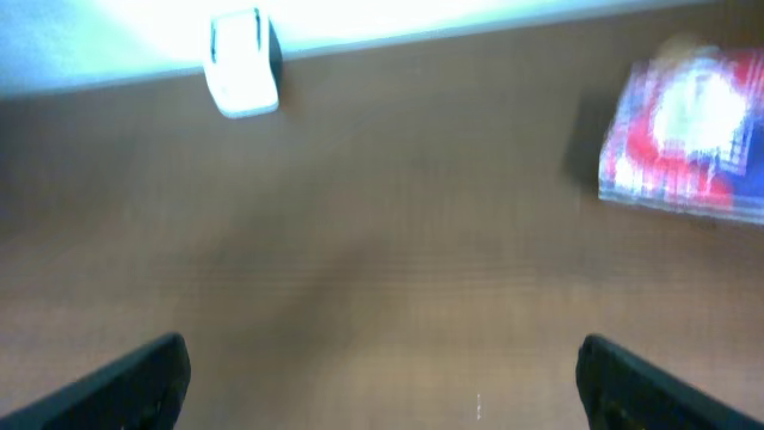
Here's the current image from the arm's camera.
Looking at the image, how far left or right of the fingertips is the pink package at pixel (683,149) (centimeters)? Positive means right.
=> +23.9
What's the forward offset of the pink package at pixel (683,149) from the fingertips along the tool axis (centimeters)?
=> 22.6
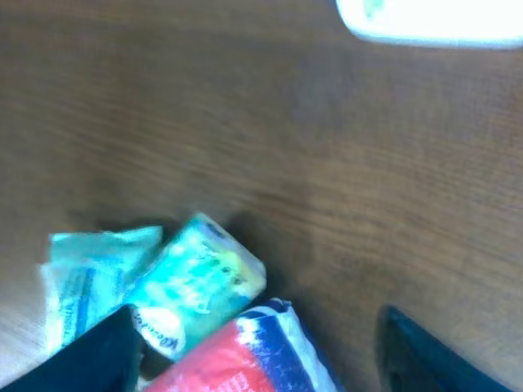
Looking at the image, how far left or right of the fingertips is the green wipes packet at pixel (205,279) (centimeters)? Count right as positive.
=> -2.6
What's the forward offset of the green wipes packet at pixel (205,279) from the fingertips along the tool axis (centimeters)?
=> 7.8
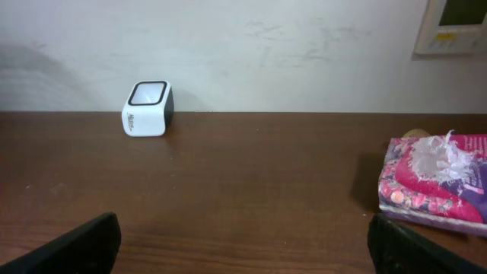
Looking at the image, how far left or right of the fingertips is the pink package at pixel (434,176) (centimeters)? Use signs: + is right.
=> +22.0
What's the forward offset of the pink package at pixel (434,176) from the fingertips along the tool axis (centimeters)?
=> 16.6
